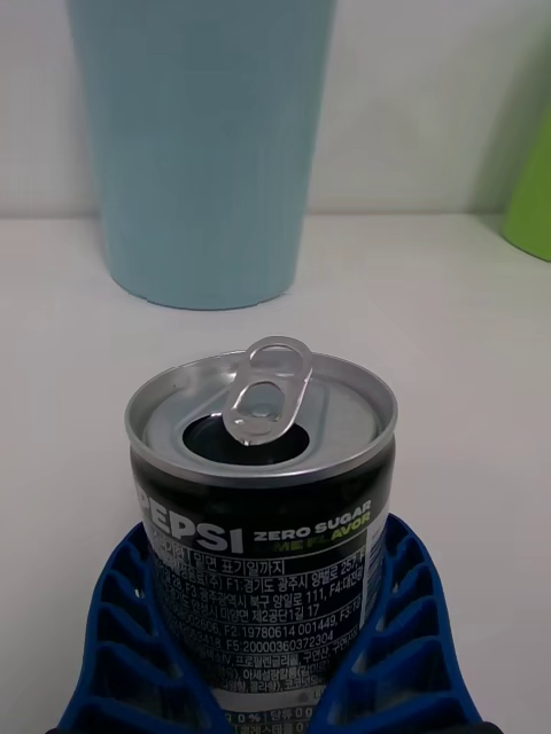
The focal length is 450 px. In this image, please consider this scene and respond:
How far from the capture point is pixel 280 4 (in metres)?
0.215

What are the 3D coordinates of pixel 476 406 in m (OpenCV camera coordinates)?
(0.112, 0.020, 0.248)

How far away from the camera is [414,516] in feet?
0.604

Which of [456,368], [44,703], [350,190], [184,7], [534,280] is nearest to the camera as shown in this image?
[44,703]

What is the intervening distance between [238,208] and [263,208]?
17mm

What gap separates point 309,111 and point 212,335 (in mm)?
146

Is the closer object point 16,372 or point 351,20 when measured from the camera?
point 16,372

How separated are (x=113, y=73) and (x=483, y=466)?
26.9 centimetres

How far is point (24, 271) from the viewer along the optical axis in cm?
34.2

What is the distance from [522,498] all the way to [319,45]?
25.4cm

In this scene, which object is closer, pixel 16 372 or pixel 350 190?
pixel 16 372

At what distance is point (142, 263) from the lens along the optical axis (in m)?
0.299

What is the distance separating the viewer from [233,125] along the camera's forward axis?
242 mm

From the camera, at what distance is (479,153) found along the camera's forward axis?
19.19 inches

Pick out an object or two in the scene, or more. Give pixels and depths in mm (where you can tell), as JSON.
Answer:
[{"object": "light blue bin", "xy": [201, 139], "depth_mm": 244}, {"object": "small black aluminum can", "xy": [264, 505]}]

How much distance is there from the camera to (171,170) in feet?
0.835

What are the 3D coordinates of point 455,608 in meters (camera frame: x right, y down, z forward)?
(0.063, 0.083, 0.155)

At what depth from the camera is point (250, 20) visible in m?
0.213
